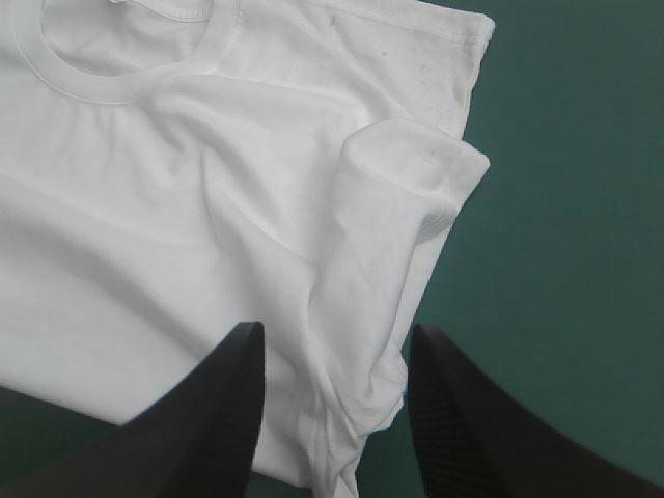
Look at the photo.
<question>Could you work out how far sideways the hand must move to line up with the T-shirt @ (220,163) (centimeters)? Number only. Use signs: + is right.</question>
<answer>-7.6</answer>
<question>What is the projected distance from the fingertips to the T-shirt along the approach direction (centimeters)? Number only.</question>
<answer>23.3</answer>
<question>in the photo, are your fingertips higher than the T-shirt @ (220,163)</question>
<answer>no</answer>
